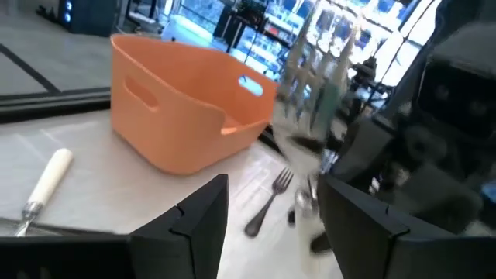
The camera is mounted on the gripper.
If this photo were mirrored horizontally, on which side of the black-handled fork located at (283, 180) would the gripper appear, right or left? right
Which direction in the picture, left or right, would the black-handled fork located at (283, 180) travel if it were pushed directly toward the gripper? left
